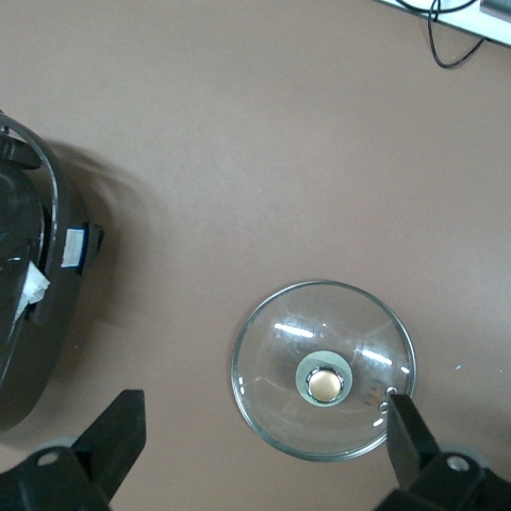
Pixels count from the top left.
how far till the fingertips are even with the lid at column 322, row 353
Answer:
34.3 cm
Do we move right or left to line up with the lid at column 322, row 353?
Answer:
Right
